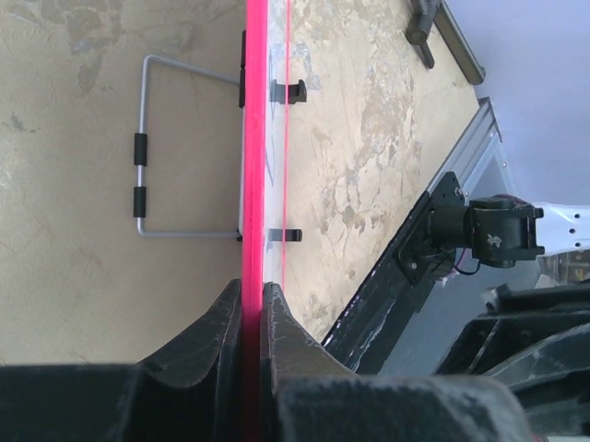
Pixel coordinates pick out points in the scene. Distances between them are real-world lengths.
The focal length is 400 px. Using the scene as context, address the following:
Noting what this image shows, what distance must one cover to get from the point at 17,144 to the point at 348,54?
381 mm

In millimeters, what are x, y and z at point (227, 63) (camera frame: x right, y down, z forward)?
(-66, -154, 383)

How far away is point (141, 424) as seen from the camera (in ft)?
0.120

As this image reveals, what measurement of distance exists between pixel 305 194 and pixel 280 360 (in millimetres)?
386

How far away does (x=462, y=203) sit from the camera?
26.77 inches

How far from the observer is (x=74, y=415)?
3.0 cm

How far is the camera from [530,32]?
2.101 feet

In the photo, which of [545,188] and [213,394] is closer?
[213,394]

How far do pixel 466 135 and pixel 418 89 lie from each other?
159 mm

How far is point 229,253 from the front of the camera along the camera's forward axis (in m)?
0.389

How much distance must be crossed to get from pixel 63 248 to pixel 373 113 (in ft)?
1.341

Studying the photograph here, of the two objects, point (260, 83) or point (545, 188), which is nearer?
point (260, 83)

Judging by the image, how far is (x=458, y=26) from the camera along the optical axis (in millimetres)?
646

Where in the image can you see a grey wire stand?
[142, 157]

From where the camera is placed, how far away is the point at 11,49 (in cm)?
26.6

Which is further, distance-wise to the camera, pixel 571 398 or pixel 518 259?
pixel 518 259

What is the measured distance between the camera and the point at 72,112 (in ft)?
0.961

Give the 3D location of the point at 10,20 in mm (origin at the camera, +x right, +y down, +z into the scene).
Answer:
(-199, -140, 266)
